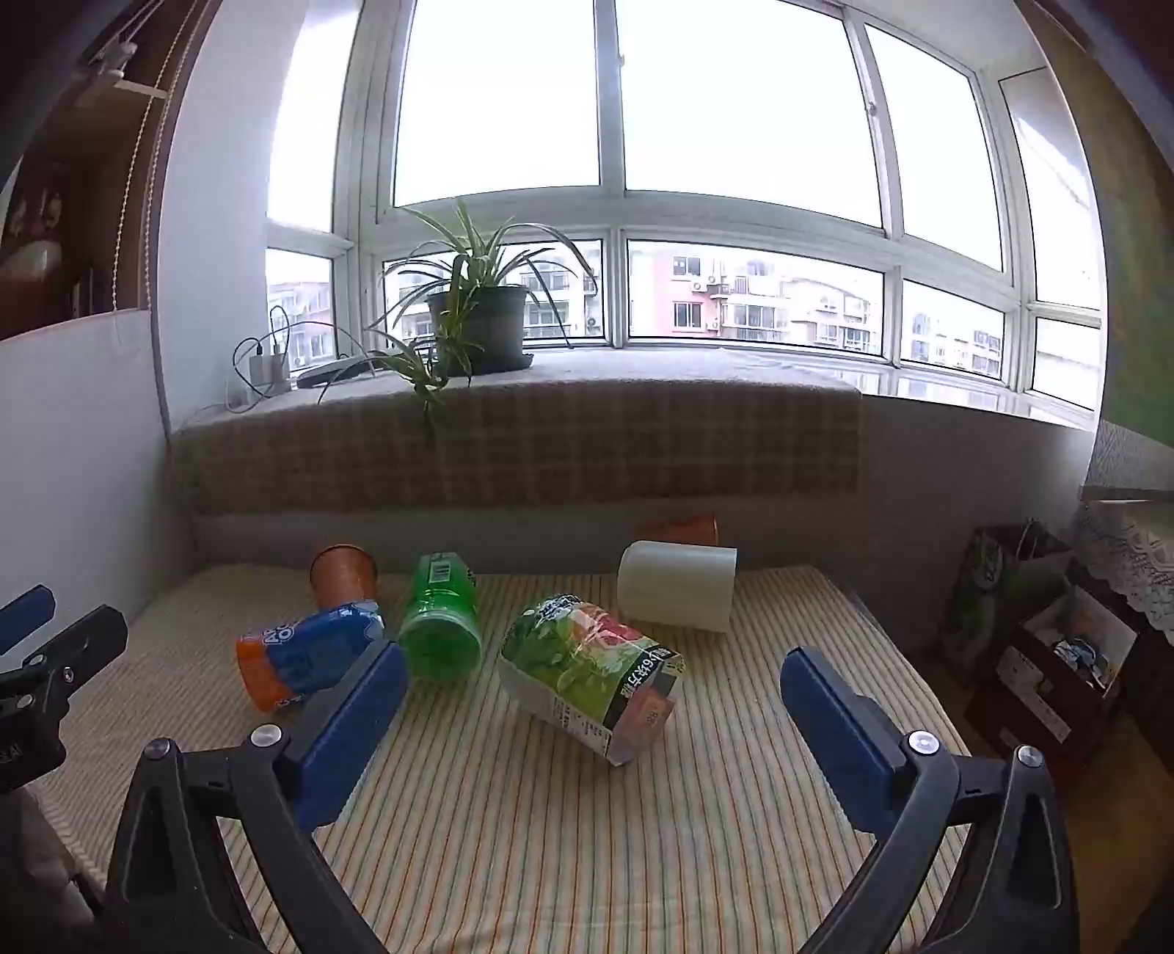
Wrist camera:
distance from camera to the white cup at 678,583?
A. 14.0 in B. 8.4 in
A
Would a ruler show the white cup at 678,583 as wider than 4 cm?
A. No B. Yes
B
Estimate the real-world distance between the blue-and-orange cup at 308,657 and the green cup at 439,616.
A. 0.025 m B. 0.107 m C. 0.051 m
B
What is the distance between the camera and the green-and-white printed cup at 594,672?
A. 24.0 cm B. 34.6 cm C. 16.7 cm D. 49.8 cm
A
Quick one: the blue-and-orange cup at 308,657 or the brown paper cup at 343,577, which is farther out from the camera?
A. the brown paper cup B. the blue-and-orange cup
A
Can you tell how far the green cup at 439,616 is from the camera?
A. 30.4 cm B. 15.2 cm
A
